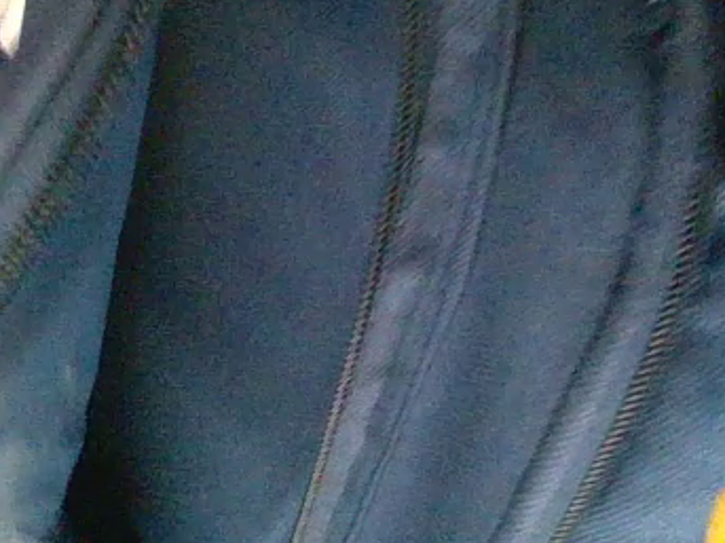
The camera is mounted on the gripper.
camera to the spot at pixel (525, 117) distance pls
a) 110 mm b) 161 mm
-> a)
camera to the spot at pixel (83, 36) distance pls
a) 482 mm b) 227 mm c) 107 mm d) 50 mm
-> c)
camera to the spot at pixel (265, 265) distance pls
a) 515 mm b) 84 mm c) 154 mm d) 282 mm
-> c)
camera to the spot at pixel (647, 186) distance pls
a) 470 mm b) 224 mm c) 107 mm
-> c)
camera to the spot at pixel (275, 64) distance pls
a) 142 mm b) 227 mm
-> a)
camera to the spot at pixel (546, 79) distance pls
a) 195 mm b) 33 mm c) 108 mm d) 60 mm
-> c)
